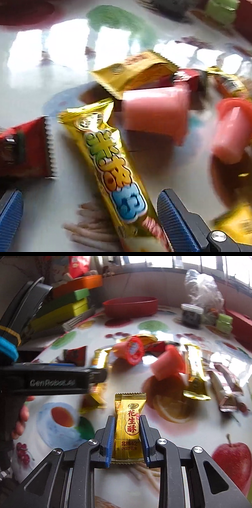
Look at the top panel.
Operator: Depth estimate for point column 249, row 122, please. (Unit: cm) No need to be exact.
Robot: It's roughly 16cm from the lens.
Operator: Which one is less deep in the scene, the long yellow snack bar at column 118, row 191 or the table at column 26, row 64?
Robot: The long yellow snack bar is nearer.
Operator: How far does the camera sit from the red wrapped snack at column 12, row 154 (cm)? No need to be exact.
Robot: I'd say 10cm.
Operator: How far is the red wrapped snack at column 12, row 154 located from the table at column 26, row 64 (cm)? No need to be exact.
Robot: Estimated: 10cm.
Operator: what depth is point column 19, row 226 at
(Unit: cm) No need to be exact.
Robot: The camera is 10cm from point column 19, row 226.
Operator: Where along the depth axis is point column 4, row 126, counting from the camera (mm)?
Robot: Maybe 135mm.
